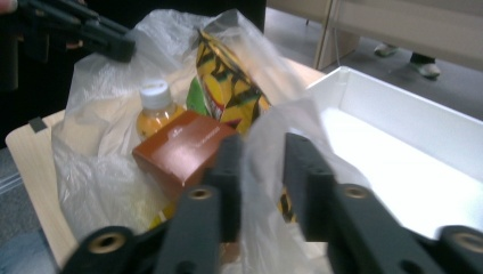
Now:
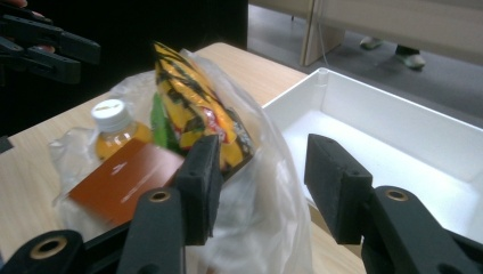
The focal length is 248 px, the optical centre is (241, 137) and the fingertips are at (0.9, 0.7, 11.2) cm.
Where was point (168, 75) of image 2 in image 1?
[214, 56]
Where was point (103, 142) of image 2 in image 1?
[145, 118]
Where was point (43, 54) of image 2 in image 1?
[100, 30]
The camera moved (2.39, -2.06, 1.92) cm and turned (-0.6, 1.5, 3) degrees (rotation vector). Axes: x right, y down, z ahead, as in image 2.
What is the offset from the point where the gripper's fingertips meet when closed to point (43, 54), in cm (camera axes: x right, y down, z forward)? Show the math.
Same point in image 1: (100, 30)
Lens distortion: small
With the camera's turn undone = (100, 30) rotated by (0.6, -1.5, -3) degrees = (85, 33)
Disparity in x = 85 − 43 = 42 px
Pixels from centre = 85 − 241 = -156 px
Depth = (focal length × move right − pixels from centre × move ahead) / disparity = (248 × 2.39 − (-156) × 1.92) / 42 = (592.72 − (-299.52)) / 42 = 892.24 / 42 = 21.2 cm
Right of the camera = (x − centre x) × depth / focal length = (43 − 241) × 21.2 / 248 = -16.9 cm
Down from the camera = (y − centre y) × depth / focal length = (54 − 137) × 21.2 / 248 = -7.1 cm
From the fingertips = (right, down, depth) − fingertips = (-16.9, -7.1, 21.2) − (0.9, 0.7, 11.2) = (-17.8, -7.8, 10.0) cm
Between the fingers? no
